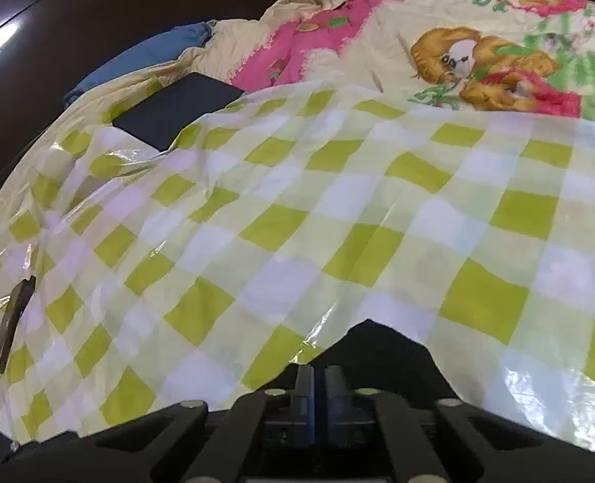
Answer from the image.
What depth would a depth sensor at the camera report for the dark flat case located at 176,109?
About 69.7 cm from the camera.

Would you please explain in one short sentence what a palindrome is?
A palindrome is a word or phrase that reads the same forwards and backwards, such as "level".

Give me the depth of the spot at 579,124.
I'd say 33.1 cm.

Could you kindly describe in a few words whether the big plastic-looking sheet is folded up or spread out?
Spread out, with some wrinkles

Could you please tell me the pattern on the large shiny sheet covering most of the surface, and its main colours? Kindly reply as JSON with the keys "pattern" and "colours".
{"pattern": "checked", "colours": ["yellow-green", "white"]}

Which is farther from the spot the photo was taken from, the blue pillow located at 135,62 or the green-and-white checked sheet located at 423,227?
The farther one is the blue pillow.

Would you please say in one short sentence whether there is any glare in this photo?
Yes, bright reflections show on the shiny sheet, especially near the lower right.

